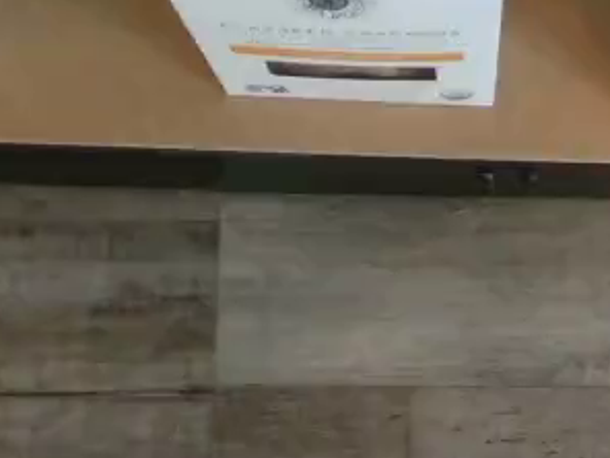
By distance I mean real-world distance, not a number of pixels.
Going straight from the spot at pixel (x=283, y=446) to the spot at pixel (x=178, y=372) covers 0.064 m.
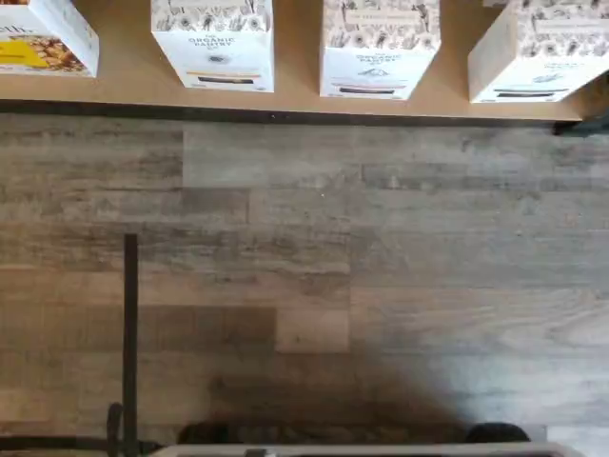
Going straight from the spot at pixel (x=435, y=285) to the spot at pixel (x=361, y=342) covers 0.136 m.
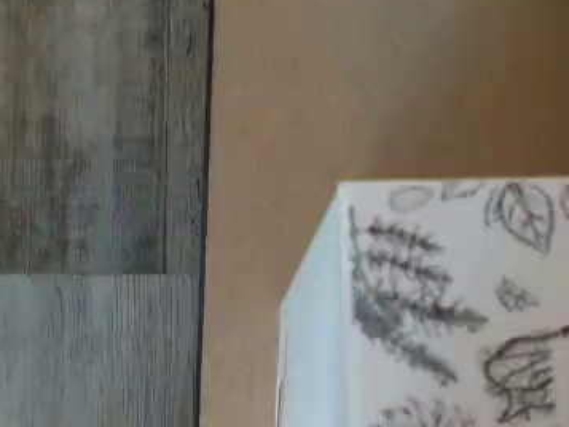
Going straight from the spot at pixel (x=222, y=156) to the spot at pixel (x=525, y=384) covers 0.203 m.
